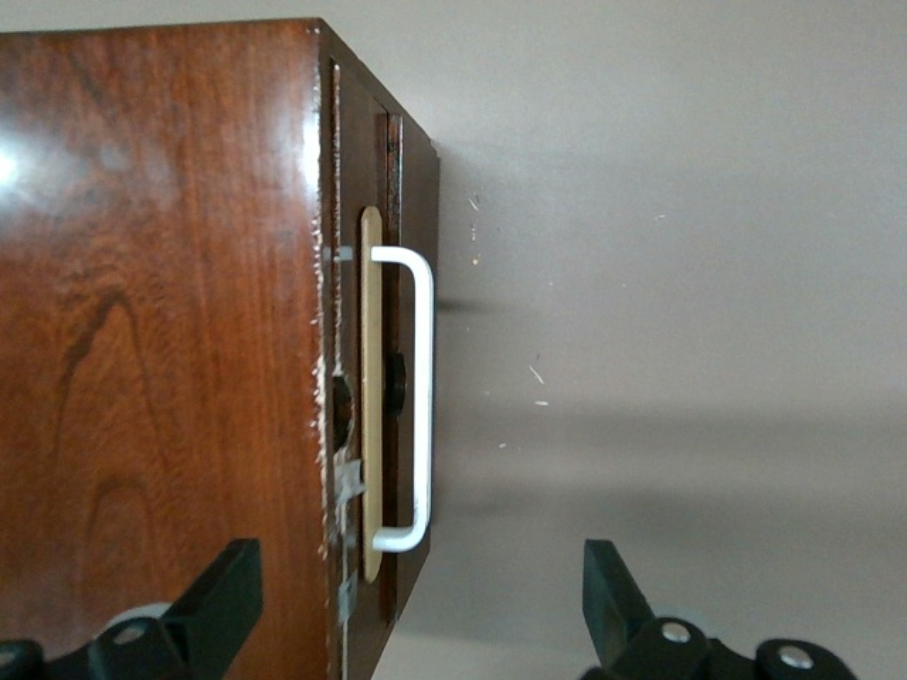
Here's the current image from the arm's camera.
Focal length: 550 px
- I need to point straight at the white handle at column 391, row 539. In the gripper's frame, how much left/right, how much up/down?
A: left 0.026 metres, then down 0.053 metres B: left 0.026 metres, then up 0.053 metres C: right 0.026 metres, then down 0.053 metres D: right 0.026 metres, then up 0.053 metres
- A
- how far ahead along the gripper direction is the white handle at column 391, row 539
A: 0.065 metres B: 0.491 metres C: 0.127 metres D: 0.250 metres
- C
